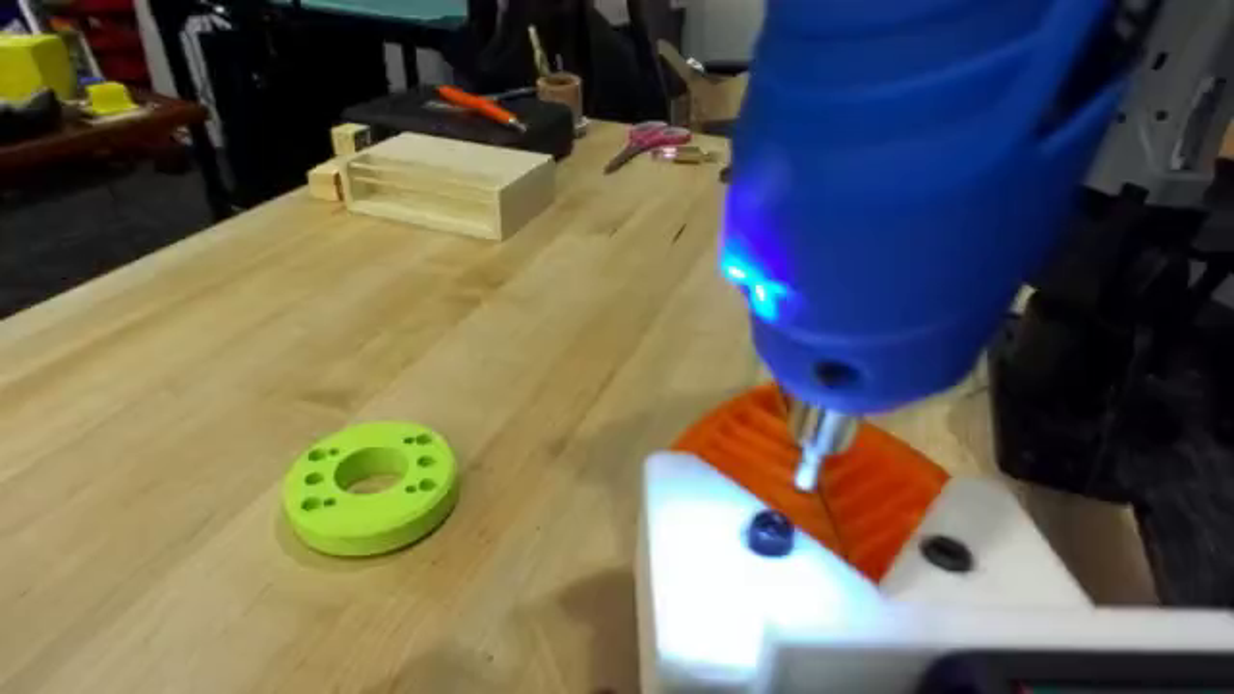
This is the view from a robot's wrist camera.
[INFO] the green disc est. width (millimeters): 87
